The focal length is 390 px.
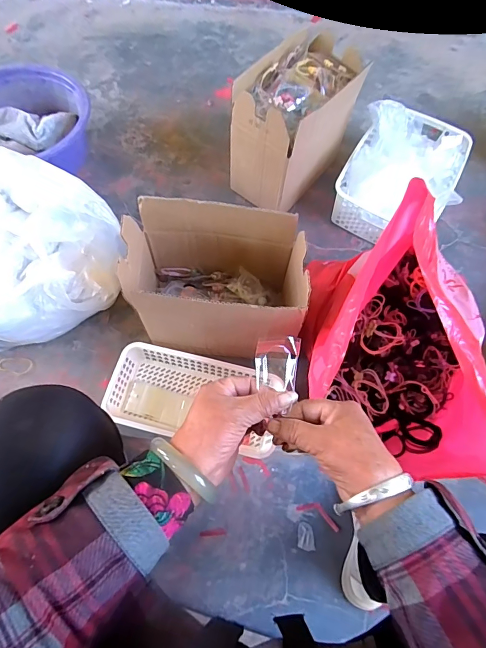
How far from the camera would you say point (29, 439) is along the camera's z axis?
0.342 metres

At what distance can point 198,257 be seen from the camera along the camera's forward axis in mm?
635

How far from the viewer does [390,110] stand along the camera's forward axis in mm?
736

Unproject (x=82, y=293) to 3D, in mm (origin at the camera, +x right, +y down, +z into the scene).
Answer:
(-239, -46, 578)

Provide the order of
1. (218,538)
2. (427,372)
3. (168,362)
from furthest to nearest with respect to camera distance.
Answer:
(218,538) → (168,362) → (427,372)

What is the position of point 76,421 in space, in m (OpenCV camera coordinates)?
(-0.164, 0.096, 0.381)

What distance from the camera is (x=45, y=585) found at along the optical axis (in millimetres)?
262

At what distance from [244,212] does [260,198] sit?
10.05 inches

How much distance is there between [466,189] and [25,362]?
94.9 centimetres

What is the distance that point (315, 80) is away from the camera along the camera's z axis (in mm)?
673

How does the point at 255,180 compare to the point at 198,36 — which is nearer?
the point at 255,180

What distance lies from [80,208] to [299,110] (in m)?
0.404

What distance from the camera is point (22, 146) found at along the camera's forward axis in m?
0.782

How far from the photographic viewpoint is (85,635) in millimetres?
276

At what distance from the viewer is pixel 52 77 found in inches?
31.59

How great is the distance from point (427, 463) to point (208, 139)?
2.568 ft

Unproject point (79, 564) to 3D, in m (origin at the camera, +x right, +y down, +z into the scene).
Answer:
(-0.115, 0.168, 0.272)

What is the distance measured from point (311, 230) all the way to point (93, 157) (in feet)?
1.643

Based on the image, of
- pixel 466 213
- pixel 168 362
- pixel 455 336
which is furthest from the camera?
pixel 466 213

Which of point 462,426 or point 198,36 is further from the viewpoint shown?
point 198,36

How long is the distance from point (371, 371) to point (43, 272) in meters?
0.504

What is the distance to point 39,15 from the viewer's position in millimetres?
1081

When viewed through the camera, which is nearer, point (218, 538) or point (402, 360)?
point (402, 360)
